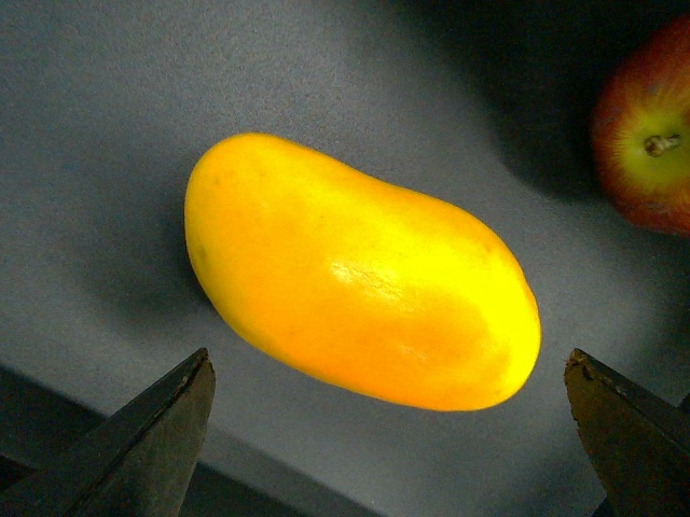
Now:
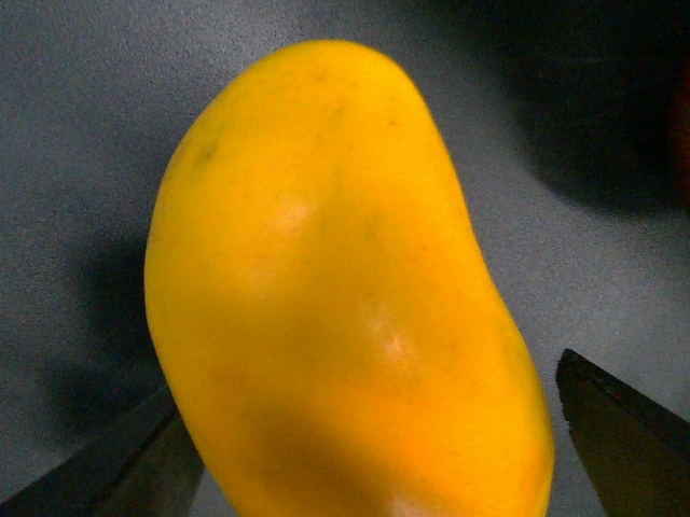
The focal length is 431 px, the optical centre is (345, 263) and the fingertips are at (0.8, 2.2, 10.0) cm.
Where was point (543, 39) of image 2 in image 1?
[508, 69]
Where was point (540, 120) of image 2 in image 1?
[506, 123]
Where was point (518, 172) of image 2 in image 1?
[491, 158]
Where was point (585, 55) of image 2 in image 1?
[537, 83]
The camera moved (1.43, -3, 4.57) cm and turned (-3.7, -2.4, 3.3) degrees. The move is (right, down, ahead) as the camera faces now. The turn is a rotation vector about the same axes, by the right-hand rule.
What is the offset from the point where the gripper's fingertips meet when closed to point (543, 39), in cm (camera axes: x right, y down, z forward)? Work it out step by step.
Same point in image 1: (508, 69)
Lens distortion: small
With the camera's turn undone = (508, 69) rotated by (3.7, 2.4, -3.3) degrees = (522, 21)
Disparity in x = 522 − 543 = -21 px
Pixels from centre = 522 − 345 = 177 px
Depth = (focal length × move right − pixels from centre × move ahead) / disparity = (431 × 1.43 − 177 × 4.57) / (-21) = (616.33 − 808.89) / (-21) = -192.56 / (-21) = 9.2 cm
Right of the camera = (x − centre x) × depth / focal length = (543 − 345) × 9.2 / 431 = 4.2 cm
Down from the camera = (y − centre y) × depth / focal length = (39 − 263) × 9.2 / 431 = -4.8 cm
From the fingertips = (right, down, depth) − fingertips = (4.2, -4.8, 9.2) − (0.8, 2.2, 10.0) = (3.4, -7.0, -0.8) cm
Between the fingers? no
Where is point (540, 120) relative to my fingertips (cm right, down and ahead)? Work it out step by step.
Same point in image 1: (506, 123)
Lens distortion: small
With the camera's turn undone = (506, 123) rotated by (3.7, 2.4, -3.3) degrees = (522, 79)
Disparity in y = 79 − 120 = -41 px
Pixels from centre = 79 − 263 = -184 px
Depth = (focal length × move down − pixels from centre × move ahead) / disparity = (431 × (-3) − (-184) × 4.57) / (-41) = (-1293 − (-840.88)) / (-41) = -452.12 / (-41) = 11.0 cm
Right of the camera = (x − centre x) × depth / focal length = (540 − 345) × 11.0 / 431 = 5.0 cm
Down from the camera = (y − centre y) × depth / focal length = (120 − 263) × 11.0 / 431 = -3.6 cm
From the fingertips = (right, down, depth) − fingertips = (5.0, -3.6, 11.0) − (0.8, 2.2, 10.0) = (4.2, -5.8, 1.0) cm
Between the fingers? no
